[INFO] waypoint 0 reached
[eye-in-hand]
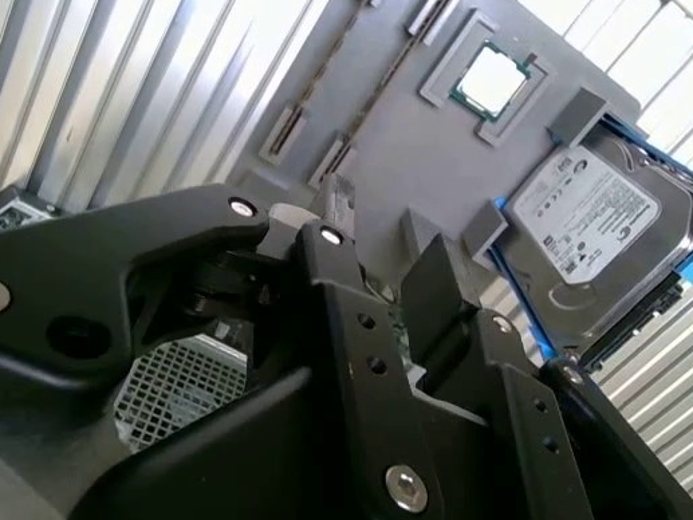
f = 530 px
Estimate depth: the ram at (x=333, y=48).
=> I'd estimate 31.8 cm.
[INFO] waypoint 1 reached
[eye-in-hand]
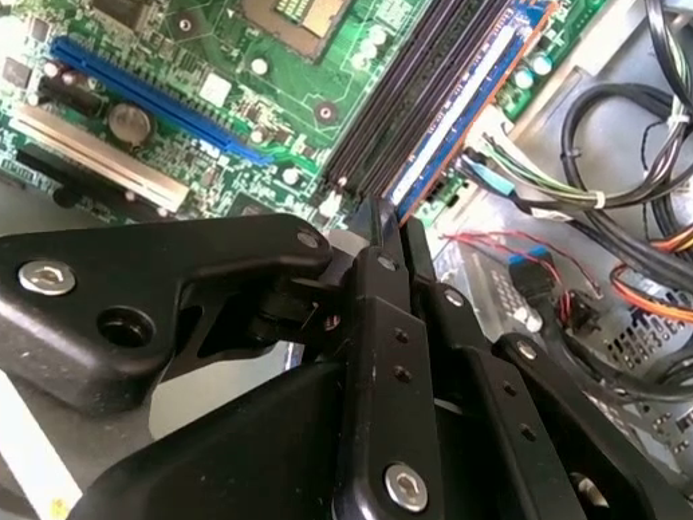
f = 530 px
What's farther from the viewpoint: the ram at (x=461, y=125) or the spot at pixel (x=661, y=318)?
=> The spot at pixel (x=661, y=318) is the farther one.
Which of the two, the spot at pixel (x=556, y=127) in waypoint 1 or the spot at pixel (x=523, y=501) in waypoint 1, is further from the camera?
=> That's the spot at pixel (x=556, y=127) in waypoint 1.
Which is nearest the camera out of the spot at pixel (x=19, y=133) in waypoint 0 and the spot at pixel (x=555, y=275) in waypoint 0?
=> The nearer one is the spot at pixel (x=555, y=275) in waypoint 0.
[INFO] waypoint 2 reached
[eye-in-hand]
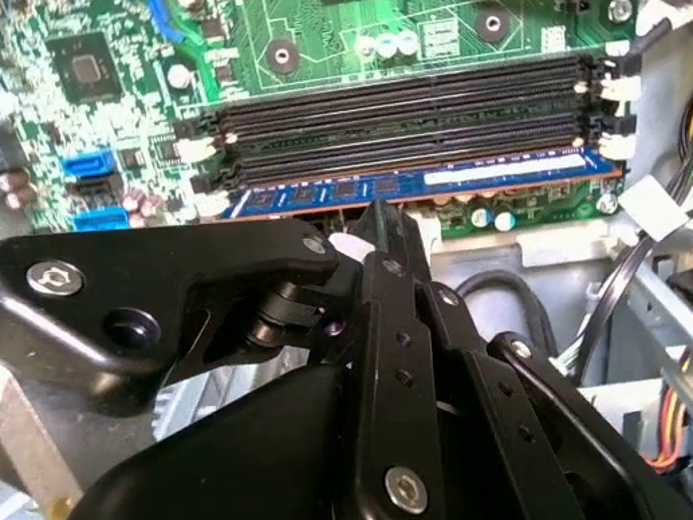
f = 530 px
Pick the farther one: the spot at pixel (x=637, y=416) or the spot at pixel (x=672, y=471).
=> The spot at pixel (x=672, y=471) is further.
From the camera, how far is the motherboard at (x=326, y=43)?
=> Close to 18.8 cm.
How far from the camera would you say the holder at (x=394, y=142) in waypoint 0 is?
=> About 34.6 cm from the camera.
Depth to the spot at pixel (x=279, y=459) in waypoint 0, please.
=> Around 6.7 cm.
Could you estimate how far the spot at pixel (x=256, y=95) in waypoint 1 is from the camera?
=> Approximately 26.1 cm.
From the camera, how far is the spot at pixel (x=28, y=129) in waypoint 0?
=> It's 34.8 cm away.
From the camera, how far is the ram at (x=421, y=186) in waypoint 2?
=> 18.1 cm.
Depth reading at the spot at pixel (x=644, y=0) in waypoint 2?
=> It's 17.8 cm away.
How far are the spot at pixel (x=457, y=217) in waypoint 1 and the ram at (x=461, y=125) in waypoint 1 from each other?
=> It comes to 7.3 cm.
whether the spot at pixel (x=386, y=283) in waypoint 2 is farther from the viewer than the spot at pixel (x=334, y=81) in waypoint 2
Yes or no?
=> no
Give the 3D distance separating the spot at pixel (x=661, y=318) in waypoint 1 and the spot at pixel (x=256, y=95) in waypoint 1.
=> About 26.2 cm.
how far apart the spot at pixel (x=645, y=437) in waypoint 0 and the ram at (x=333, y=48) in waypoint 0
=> The distance is about 45.9 cm.
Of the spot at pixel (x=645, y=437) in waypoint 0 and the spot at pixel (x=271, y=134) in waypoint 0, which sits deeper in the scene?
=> The spot at pixel (x=645, y=437) in waypoint 0 sits farther back.
